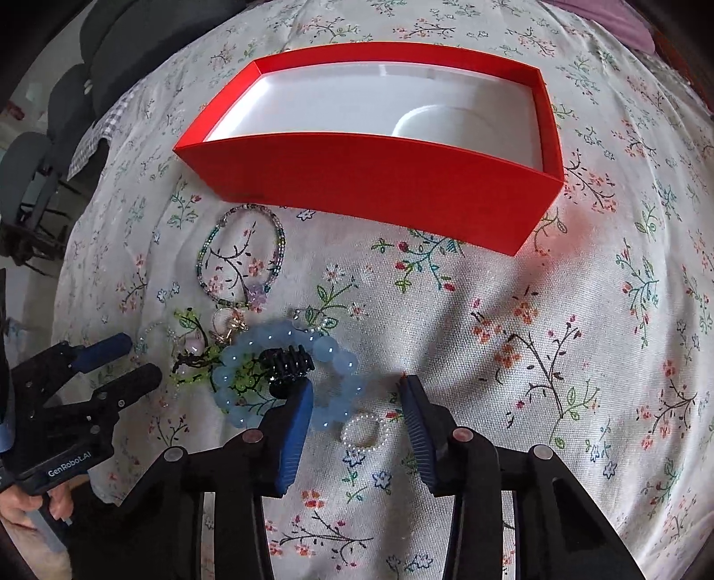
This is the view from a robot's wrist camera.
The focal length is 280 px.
Who is nearer to the camera, the point at (x=294, y=515) or the point at (x=357, y=139)?
The point at (x=357, y=139).
what depth is the point at (x=399, y=89) at
4.2 inches.
Of the point at (x=587, y=296) and the point at (x=510, y=478), which sits deeper in the scene?
The point at (x=587, y=296).
Camera-to-point at (x=396, y=483) range?
4.1 inches.
Tell me the distance between the camera and the point at (x=446, y=327).
4.4 inches.
The point at (x=510, y=478) and the point at (x=396, y=483): distance?
2.3 inches.
